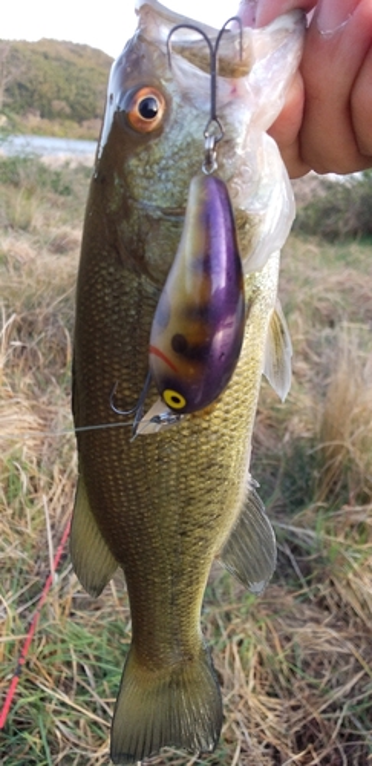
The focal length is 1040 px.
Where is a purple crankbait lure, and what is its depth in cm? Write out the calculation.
Pixel: (196, 293)
Edge pixels: (175, 422), (233, 17)
Size in pixels = sqrt((233 - 175)^2 + (422 - 17)^2) = 409 px
Physical size ≈ 8.8 cm
Depth = focal length * physical size / size in pixels = 1040 * 8.8 / 409 = 22.4 cm
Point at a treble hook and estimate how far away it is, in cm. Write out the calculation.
Pixel: (213, 71)
Edge pixels: (202, 29), (212, 172)
Size in pixels = sqrt((212 - 202)^2 + (172 - 29)^2) = 143 px
Physical size ≈ 3.4 cm
Depth = focal length * physical size / size in pixels = 1040 * 3.4 / 143 = 24.7 cm
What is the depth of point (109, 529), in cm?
30.2
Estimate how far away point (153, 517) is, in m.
0.297
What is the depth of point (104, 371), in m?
0.275
